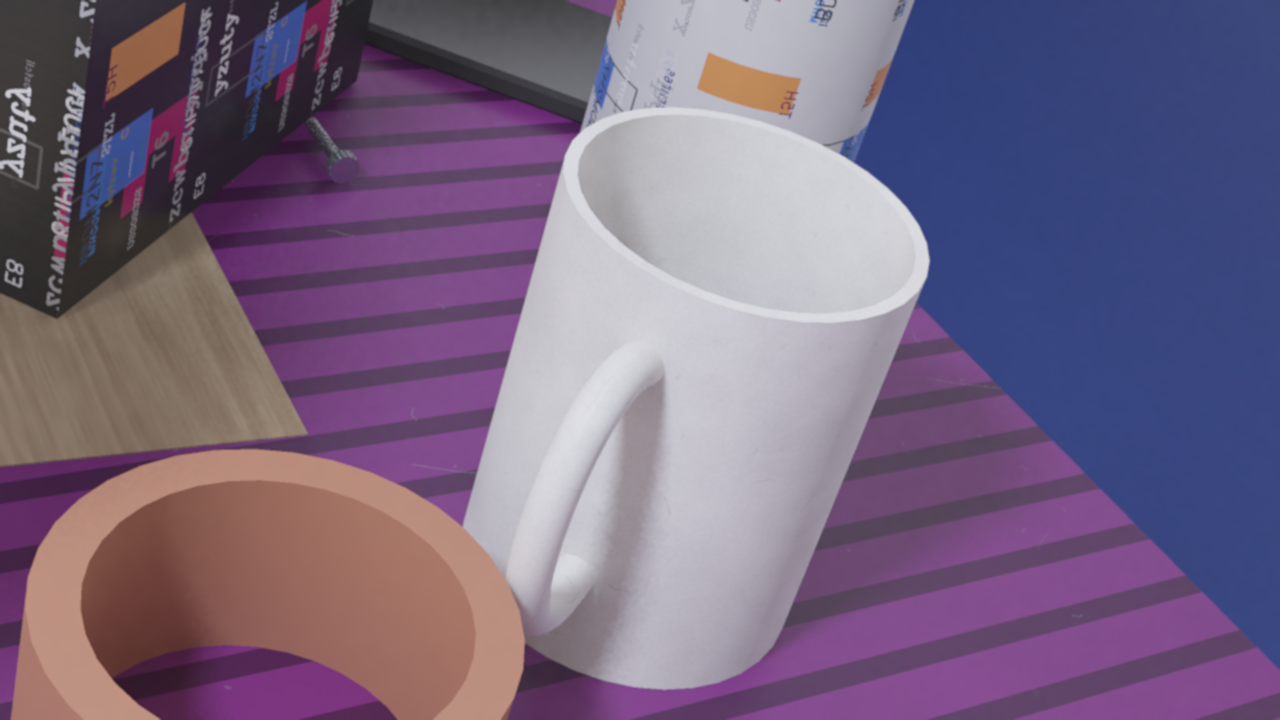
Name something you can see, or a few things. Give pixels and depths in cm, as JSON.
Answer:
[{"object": "mug", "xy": [698, 385], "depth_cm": 42.7}]

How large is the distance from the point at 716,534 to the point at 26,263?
19.6 centimetres

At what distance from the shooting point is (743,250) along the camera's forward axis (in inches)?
19.66

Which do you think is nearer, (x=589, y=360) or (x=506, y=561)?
(x=589, y=360)

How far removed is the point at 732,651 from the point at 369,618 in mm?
88

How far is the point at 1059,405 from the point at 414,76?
1.660 m

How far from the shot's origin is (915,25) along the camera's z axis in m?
2.961

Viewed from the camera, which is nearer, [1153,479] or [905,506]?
[905,506]

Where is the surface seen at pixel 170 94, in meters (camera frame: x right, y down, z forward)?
(-0.122, -0.069, 0.536)

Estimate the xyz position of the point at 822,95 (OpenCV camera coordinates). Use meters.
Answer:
(0.052, -0.075, 0.586)

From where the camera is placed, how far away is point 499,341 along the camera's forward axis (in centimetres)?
57.2

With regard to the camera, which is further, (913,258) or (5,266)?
(5,266)

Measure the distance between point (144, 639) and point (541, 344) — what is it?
105 millimetres

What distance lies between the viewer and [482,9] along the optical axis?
0.713 m

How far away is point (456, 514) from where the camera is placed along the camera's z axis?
50.9 centimetres

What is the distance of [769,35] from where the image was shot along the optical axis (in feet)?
1.874

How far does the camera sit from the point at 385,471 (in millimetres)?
515

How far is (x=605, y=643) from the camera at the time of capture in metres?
0.469
